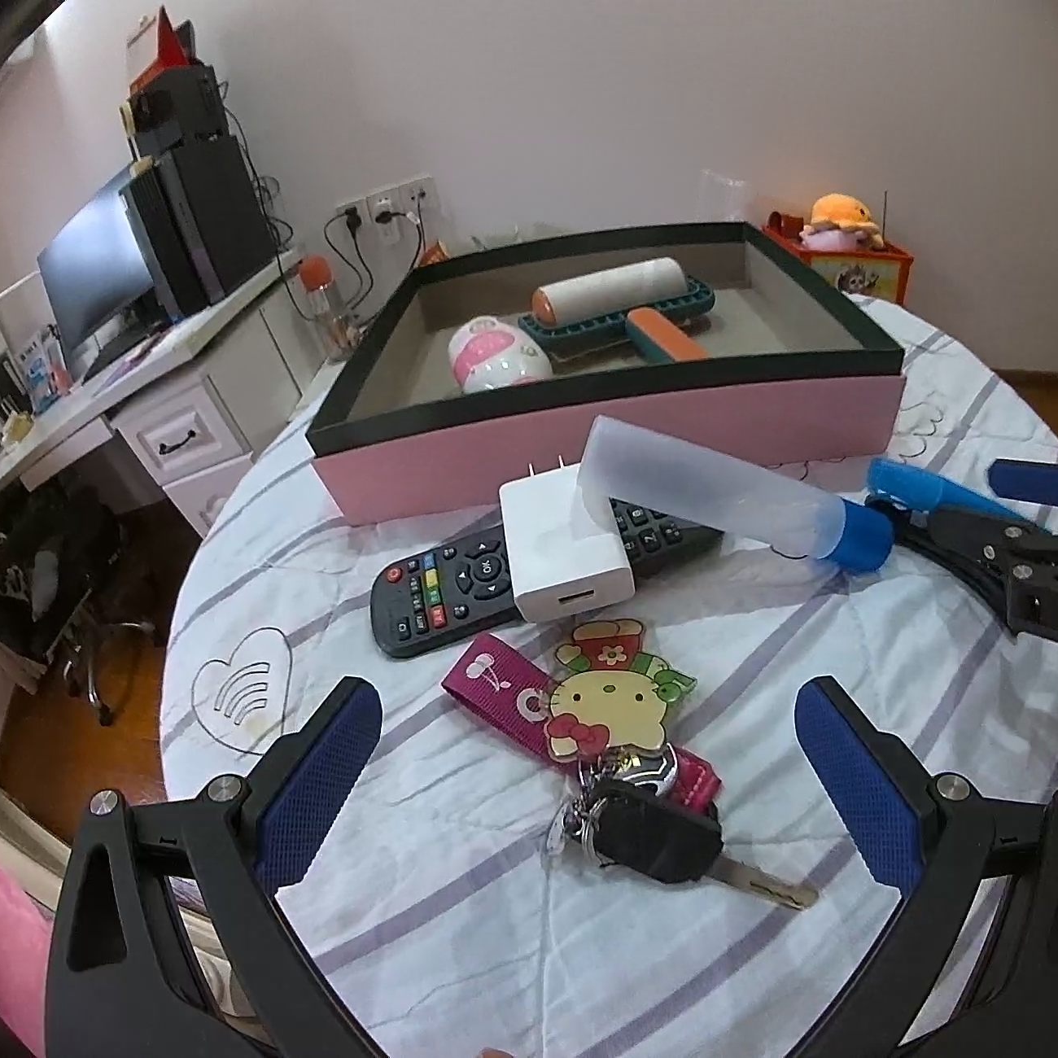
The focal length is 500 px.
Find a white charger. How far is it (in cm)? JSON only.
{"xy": [564, 562], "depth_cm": 16.3}
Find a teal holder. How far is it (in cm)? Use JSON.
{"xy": [678, 314], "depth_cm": 29.8}
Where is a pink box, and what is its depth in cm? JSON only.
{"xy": [745, 418], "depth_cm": 20.4}
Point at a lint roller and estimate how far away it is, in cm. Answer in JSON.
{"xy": [613, 298], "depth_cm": 29.5}
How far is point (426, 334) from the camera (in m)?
0.36
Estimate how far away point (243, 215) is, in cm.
73.1
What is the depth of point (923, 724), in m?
0.13
